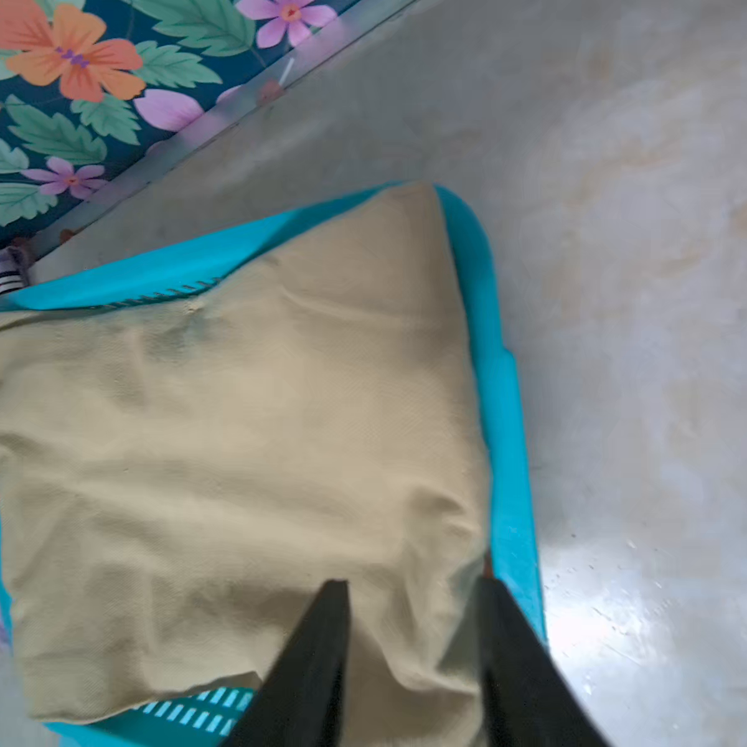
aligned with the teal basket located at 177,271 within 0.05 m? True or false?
false

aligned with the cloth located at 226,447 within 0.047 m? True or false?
false

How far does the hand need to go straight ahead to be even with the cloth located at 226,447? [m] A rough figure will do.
0.10

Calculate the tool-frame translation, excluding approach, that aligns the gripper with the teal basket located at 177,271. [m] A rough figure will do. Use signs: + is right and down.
-0.10, -0.04

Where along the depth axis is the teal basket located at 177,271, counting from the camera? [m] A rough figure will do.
0.20

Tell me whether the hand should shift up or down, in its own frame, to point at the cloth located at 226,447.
down

